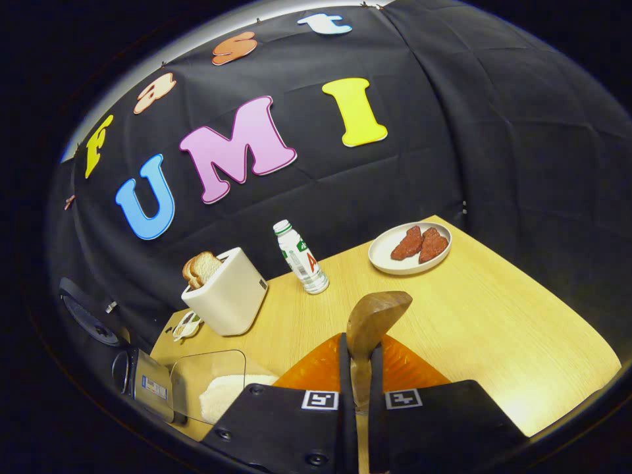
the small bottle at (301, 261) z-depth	0.459 meters
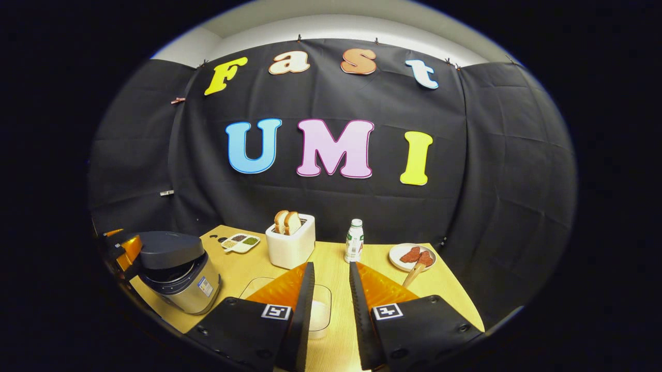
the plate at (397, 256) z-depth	0.604 meters
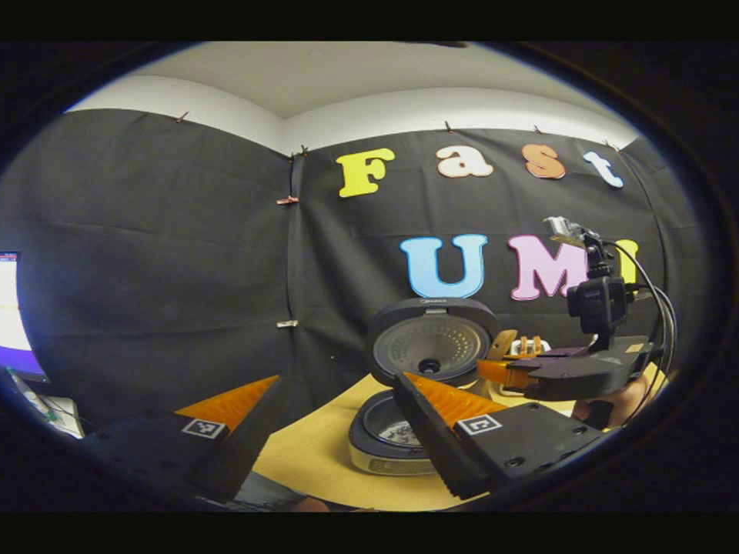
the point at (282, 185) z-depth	1.137 meters
